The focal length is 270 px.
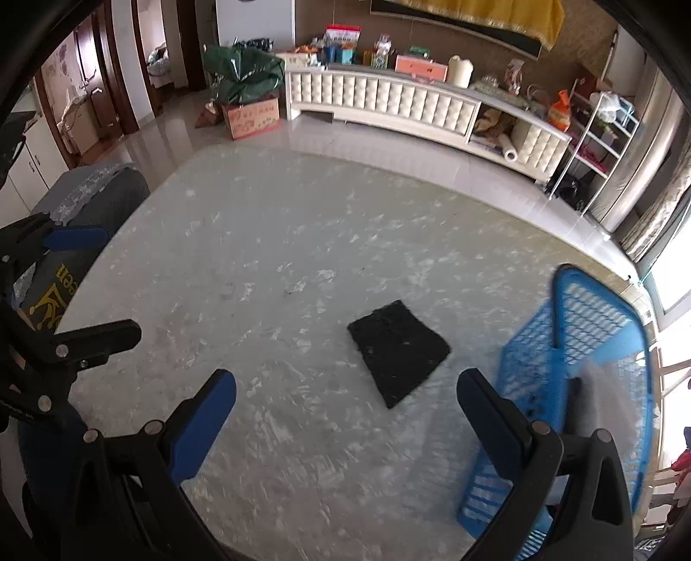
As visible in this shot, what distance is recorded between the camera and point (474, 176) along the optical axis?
1.156m

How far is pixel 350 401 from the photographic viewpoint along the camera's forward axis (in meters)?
0.227

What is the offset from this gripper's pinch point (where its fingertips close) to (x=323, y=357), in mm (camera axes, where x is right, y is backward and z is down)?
(-25, -118, 25)

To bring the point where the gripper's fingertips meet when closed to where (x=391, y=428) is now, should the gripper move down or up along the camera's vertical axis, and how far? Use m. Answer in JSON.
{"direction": "down", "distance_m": 0.085}

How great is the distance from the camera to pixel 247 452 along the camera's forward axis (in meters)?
0.196

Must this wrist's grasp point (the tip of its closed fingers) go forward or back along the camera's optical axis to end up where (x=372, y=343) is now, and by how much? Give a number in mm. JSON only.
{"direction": "forward", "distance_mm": 125}

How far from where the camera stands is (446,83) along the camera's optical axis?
0.940 metres

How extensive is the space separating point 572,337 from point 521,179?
145.5cm

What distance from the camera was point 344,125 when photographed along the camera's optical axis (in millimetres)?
1333

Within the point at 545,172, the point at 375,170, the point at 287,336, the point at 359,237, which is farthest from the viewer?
the point at 545,172

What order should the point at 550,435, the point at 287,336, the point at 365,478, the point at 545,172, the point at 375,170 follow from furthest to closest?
the point at 545,172 > the point at 375,170 > the point at 287,336 > the point at 365,478 > the point at 550,435

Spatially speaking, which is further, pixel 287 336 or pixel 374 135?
pixel 374 135

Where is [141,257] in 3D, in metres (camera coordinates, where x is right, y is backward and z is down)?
(-0.306, -0.299, -0.054)

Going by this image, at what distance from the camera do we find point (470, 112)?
103.2cm

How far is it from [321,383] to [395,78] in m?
1.440

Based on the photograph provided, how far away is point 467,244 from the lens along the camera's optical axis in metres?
0.334

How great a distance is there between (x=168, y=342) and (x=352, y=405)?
0.211 m

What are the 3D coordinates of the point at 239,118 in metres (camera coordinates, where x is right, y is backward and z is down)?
(-0.604, -1.145, -0.984)

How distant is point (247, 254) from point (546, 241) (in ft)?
1.552

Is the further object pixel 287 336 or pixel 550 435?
pixel 287 336

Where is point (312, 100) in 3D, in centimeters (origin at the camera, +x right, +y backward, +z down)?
(-20.8, -123.7, -113.9)

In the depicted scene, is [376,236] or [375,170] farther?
[375,170]

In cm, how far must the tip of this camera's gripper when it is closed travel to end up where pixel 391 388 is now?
12.2

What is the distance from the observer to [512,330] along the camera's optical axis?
10.65 inches

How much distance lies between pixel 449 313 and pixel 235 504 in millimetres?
297

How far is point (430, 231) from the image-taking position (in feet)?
1.119

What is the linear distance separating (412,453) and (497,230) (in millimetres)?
337
